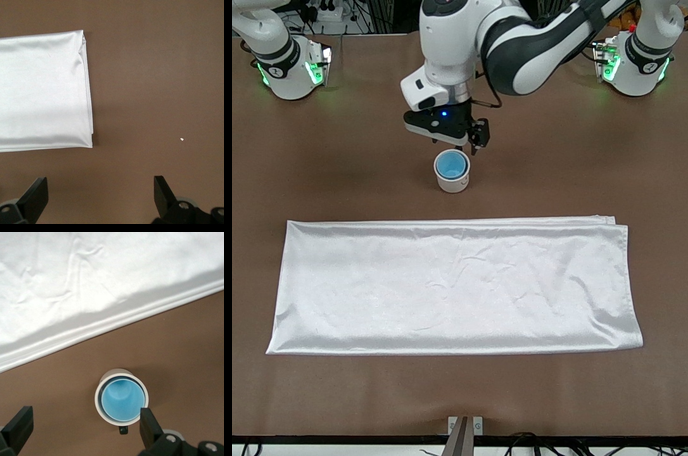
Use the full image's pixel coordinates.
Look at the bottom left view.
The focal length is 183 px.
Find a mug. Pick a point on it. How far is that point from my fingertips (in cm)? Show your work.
Where the fingertips would meet: pixel (86, 415), depth ≈ 16.4 cm
Mug: pixel (99, 404), depth ≈ 32.4 cm
Ahead = object depth - fingertip depth = 32.4 - 16.4 = 16.0 cm
Right of the fingertips ≈ 1.2 cm
Down from the fingertips ≈ 4.1 cm
Straight-line distance = √(ahead² + right² + down²) = √(16.0² + 1.2² + 4.1²) = 16.6 cm
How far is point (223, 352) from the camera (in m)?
0.39
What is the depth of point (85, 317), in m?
0.39
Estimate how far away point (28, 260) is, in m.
0.40
